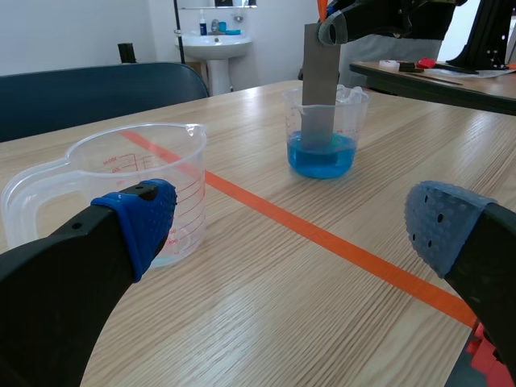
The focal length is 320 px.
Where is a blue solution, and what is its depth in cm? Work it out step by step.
Position in the image: (330, 161)
Edge pixels: (288, 154), (353, 157)
Size in pixels = √((353 - 288)² + (157 - 154)²) = 65 px
Physical size ≈ 7.3 cm
Depth = focal length × physical size / size in pixels = 320 × 7.3 / 65 = 35.9 cm
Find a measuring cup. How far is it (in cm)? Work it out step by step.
Position in the image: (323, 132)
Edge pixels: (287, 134), (360, 130)
Size in pixels = √((360 - 287)² + (134 - 130)²) = 73 px
Physical size ≈ 7.8 cm
Depth = focal length × physical size / size in pixels = 320 × 7.8 / 73 = 34.2 cm
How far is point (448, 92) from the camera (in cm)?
80.9
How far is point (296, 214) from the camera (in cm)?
30.0
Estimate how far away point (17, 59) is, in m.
1.574
